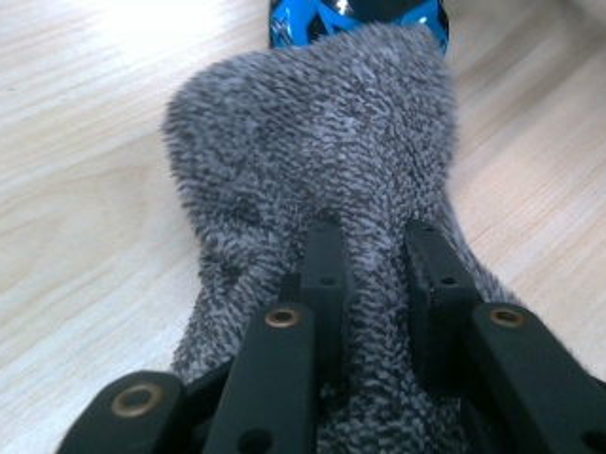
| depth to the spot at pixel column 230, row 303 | 3 inches |
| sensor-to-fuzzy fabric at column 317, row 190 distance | 3 inches |
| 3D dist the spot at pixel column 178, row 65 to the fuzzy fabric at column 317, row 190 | 4 inches |
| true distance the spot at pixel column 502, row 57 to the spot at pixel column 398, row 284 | 6 inches |
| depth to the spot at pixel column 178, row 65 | 6 inches |
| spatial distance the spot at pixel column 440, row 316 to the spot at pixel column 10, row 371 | 4 inches |
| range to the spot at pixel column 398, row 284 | 3 inches |
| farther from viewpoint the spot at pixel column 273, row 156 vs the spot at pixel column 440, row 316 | The spot at pixel column 273, row 156 |
